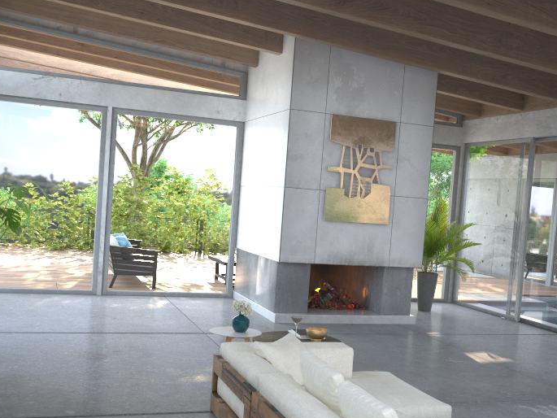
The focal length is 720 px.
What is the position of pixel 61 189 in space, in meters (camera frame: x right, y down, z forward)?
(-3.03, -0.26, 10.27)

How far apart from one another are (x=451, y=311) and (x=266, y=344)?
7.06 metres

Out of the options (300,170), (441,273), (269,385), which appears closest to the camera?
(269,385)

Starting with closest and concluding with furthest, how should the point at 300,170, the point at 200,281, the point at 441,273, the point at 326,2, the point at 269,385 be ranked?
the point at 269,385 → the point at 326,2 → the point at 300,170 → the point at 200,281 → the point at 441,273

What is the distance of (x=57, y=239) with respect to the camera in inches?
405

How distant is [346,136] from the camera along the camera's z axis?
921 cm

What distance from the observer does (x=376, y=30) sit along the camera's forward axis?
8.67m

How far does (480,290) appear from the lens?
11448 mm

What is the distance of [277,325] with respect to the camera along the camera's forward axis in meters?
8.85

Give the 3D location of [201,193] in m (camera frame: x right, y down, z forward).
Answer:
(-1.15, -0.22, 10.88)

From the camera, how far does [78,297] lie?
10.1m

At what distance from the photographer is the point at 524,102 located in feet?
34.8

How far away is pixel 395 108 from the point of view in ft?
31.0

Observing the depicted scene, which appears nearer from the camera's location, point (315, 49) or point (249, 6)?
point (249, 6)

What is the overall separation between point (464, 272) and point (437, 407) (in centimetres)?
641

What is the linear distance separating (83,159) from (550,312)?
694 centimetres

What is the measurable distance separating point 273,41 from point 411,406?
5.97 meters

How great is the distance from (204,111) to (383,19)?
4.06 meters

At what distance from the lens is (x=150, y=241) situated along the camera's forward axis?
1067cm

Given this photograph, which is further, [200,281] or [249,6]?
[200,281]

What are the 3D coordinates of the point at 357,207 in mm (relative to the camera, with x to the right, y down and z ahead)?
(1021, -15, 9296)

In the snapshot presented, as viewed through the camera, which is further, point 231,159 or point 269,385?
point 231,159

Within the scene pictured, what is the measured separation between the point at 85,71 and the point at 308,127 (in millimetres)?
3418
